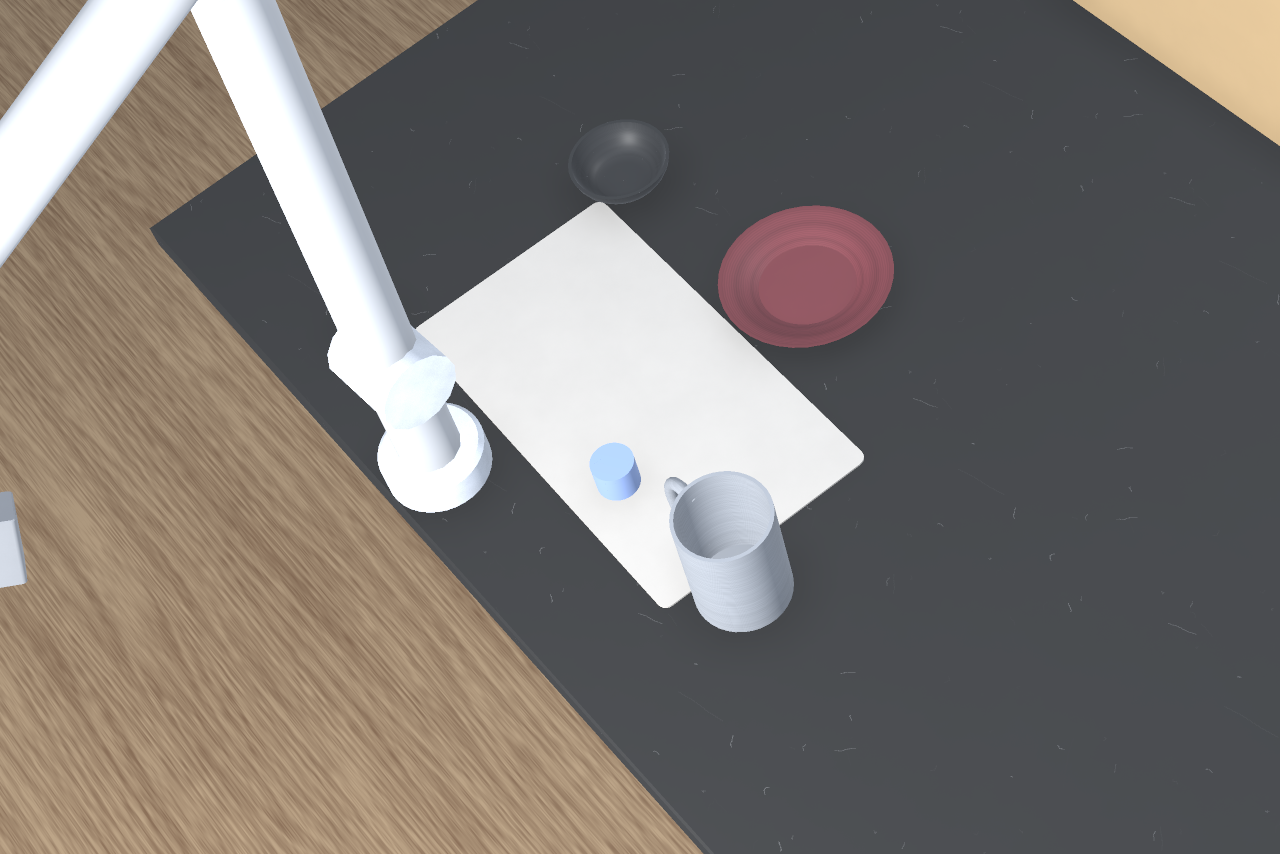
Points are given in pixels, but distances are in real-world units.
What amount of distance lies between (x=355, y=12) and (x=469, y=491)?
56.88 inches

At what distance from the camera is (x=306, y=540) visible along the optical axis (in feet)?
8.867

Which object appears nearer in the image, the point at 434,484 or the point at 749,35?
the point at 434,484

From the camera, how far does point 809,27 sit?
2.109 m

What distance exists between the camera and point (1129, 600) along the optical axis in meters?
1.733

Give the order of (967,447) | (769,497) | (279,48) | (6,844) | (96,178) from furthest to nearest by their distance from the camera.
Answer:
(96,178), (6,844), (967,447), (769,497), (279,48)

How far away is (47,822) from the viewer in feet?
8.399

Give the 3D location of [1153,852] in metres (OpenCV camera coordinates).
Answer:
(0.355, 0.295, 1.622)

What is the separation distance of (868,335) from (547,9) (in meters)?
0.498

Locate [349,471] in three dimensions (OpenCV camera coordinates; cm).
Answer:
(-34.0, 5.2, 274.5)

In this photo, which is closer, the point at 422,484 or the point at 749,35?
the point at 422,484

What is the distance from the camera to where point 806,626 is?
5.813 feet

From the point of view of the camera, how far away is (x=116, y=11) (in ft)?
4.624

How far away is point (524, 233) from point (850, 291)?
30.0 cm

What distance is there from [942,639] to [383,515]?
1.091 metres

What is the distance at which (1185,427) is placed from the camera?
1.805 meters

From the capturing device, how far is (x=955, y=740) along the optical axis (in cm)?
169.7
